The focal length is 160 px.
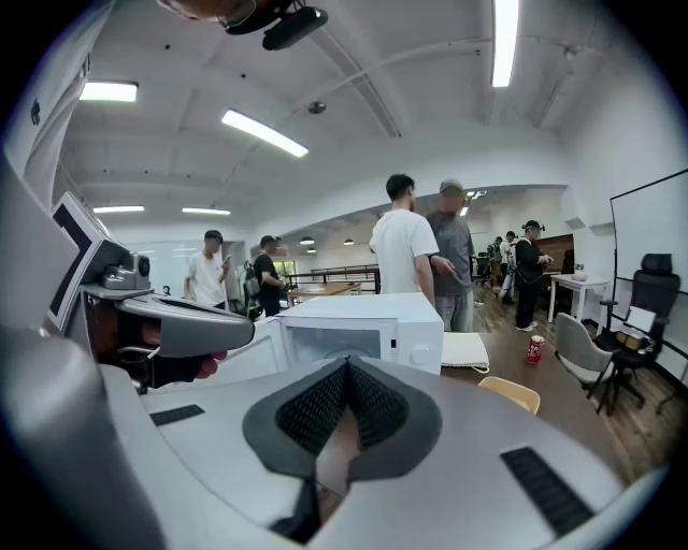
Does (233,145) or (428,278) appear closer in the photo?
(428,278)

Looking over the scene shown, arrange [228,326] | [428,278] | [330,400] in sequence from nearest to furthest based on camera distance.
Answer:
[330,400]
[228,326]
[428,278]

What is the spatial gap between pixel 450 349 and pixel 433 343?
0.365 m

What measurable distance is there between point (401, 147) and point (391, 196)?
192.5 centimetres

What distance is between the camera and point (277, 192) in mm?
3330

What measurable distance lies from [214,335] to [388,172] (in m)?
2.869

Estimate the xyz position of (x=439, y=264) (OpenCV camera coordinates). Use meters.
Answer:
(0.576, -0.074, 0.939)

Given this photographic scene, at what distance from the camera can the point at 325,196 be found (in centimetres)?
287.7

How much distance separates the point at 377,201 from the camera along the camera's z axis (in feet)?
8.106

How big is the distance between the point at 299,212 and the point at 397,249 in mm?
2928

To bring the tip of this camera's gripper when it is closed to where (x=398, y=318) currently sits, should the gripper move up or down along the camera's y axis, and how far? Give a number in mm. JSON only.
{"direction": "down", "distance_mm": 38}

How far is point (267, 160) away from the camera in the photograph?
2.323 metres

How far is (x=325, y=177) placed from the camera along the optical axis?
2.770m

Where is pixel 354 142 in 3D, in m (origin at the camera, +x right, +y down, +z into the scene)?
(0.123, -2.353, 2.367)

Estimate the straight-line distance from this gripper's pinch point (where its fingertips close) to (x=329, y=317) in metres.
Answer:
0.299

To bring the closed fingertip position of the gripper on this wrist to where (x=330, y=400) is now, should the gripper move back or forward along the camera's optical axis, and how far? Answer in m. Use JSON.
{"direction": "back", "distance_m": 0.029}

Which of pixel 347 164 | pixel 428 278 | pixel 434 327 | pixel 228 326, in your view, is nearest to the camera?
pixel 228 326

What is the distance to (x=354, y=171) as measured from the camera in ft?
8.249

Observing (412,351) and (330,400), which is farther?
(412,351)

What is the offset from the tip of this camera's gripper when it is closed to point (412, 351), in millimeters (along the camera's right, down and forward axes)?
(145, 106, 206)

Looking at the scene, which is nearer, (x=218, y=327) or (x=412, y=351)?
(x=218, y=327)

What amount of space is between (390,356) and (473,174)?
8.757 feet

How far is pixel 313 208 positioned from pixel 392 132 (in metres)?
1.954

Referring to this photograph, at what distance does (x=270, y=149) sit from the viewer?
2083mm

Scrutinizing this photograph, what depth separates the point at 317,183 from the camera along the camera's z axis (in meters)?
2.864

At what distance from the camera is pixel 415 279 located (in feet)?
2.992

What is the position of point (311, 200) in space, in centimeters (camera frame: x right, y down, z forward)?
(-71.8, -152.7, 303.3)
